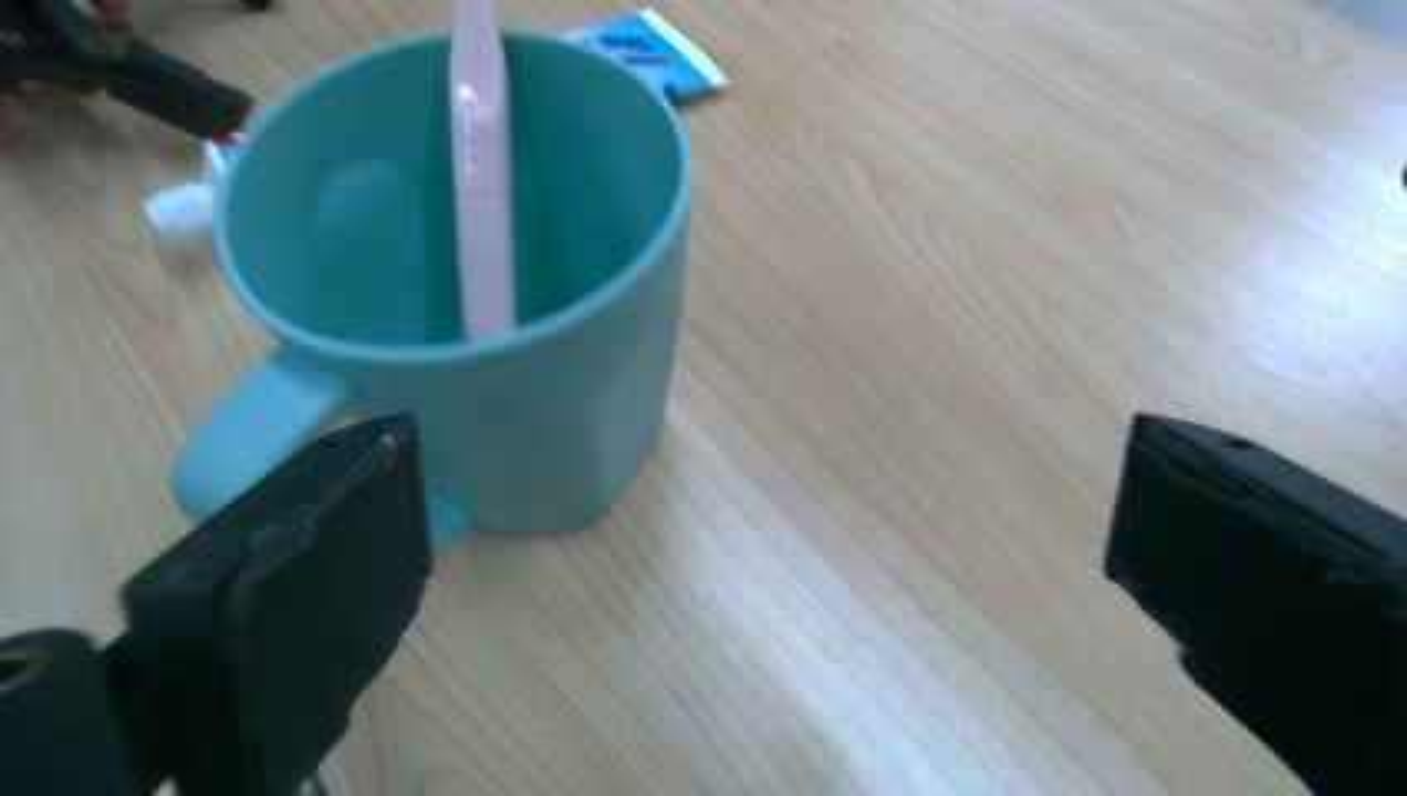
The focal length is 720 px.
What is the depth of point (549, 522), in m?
0.19
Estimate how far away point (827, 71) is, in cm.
31.6
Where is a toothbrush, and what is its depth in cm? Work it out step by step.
Pixel: (482, 140)
Edges: (457, 169), (510, 168)
Size in the image = √((510 − 457)² + (169 − 168)²) = 53 px
Real size ≈ 1.1 cm
Distance from the camera = focal length × real size ÷ size in the image = 720 × 1.1 ÷ 53 = 14.9 cm
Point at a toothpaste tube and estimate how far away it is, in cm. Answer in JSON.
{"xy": [632, 38], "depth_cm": 30.0}
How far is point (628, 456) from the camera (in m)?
0.19
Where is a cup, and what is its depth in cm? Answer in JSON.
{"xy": [535, 402], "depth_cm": 13.4}
